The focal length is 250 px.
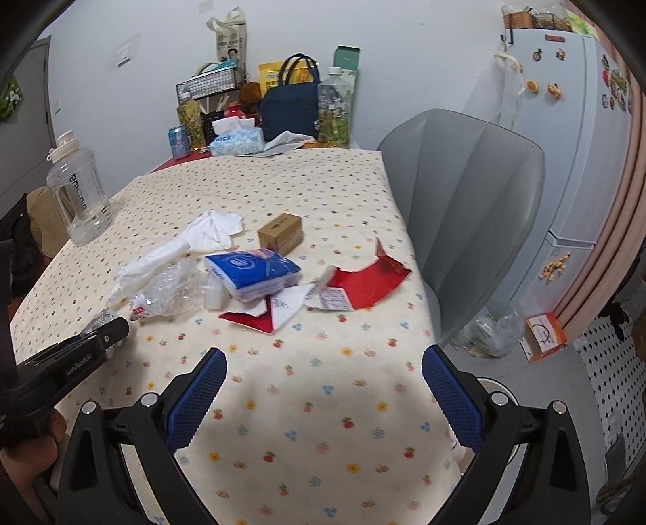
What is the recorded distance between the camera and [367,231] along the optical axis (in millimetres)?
301

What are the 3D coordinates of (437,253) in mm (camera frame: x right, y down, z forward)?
(306, -62, 612)

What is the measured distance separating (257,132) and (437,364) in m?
0.650

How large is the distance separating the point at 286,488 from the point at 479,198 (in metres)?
0.600

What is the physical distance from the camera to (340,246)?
279mm

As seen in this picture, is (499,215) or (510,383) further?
(510,383)

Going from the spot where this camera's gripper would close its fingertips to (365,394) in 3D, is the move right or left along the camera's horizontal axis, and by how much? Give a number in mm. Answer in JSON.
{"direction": "right", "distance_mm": 29}

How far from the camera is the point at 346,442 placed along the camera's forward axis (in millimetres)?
133

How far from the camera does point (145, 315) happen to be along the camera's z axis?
0.179 metres

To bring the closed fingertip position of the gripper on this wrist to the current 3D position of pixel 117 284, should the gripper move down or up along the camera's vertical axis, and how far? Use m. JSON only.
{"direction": "up", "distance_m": 0.028}

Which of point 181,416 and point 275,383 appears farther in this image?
point 275,383

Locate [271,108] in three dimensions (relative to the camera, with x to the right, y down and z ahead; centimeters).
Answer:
(-14.8, -48.5, 58.7)

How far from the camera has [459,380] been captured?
0.251 feet

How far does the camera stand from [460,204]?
20.49 inches

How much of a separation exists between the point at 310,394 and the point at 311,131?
0.686m

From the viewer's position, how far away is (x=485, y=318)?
0.844m

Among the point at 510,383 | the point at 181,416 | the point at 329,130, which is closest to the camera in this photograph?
the point at 181,416

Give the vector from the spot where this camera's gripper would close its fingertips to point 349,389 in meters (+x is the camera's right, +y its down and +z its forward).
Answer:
(0.017, 0.042, 0.032)

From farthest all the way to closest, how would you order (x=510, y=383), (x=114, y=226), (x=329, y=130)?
(x=510, y=383) > (x=329, y=130) > (x=114, y=226)

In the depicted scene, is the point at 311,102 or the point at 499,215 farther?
the point at 311,102

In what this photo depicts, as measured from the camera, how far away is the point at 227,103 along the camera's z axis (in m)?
0.723

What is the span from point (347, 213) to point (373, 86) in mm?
838

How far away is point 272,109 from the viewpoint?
1.931 ft

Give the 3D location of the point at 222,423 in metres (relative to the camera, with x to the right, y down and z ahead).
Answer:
(-0.069, 0.101, 0.140)

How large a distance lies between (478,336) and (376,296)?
2.982 feet

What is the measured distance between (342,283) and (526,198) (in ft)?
1.302

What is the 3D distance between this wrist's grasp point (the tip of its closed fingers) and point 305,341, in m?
0.065
